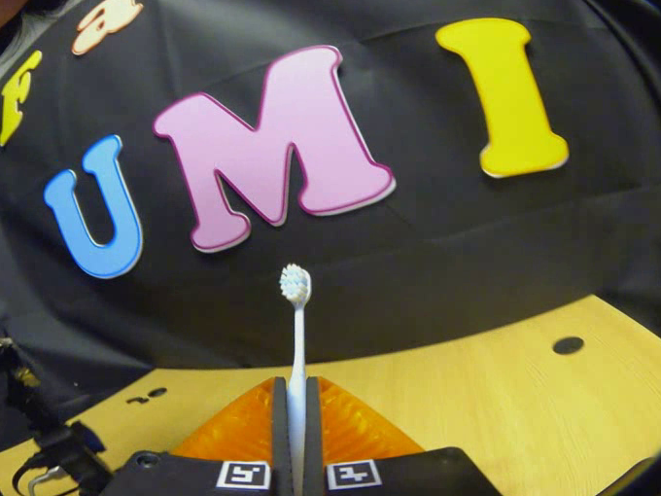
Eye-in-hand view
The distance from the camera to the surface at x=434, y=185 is 0.435 metres.
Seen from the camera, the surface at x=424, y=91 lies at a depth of 0.393 metres.
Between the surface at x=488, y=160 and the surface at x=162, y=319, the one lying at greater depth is the surface at x=162, y=319.
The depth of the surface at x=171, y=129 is 0.458 metres.
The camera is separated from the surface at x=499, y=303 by 0.479 metres.
